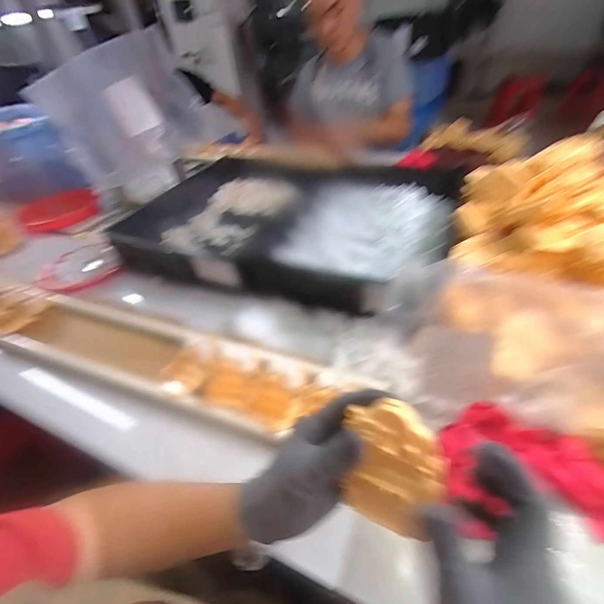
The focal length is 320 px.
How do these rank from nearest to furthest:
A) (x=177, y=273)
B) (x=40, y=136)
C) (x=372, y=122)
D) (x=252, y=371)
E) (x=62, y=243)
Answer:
(x=252, y=371)
(x=177, y=273)
(x=62, y=243)
(x=40, y=136)
(x=372, y=122)

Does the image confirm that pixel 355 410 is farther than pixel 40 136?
No

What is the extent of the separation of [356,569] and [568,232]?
530 millimetres

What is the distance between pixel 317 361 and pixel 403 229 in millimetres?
383

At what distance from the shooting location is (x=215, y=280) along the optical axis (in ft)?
2.043

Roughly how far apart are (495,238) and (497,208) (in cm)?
7.7

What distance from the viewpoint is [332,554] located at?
12.22 inches

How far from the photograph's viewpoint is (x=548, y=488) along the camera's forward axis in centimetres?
33.1

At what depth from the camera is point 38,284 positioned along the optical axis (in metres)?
0.699

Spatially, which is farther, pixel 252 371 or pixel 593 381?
pixel 252 371

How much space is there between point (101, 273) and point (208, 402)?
0.458 meters

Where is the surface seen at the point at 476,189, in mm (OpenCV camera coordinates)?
(351, -226, 635)

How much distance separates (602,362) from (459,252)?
0.819 feet

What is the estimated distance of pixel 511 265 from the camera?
45.9cm

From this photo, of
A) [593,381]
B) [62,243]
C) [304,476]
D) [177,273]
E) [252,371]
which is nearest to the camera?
[304,476]

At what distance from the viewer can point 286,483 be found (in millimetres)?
236

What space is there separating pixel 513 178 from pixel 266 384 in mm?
555

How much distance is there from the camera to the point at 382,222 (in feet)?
2.338

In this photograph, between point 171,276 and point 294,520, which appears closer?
point 294,520

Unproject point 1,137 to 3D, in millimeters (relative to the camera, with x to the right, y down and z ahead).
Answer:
(-1002, -547, 1056)

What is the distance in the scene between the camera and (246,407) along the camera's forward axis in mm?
416

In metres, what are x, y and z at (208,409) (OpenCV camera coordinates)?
(-0.125, 0.145, 0.426)

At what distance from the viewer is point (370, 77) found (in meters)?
1.219
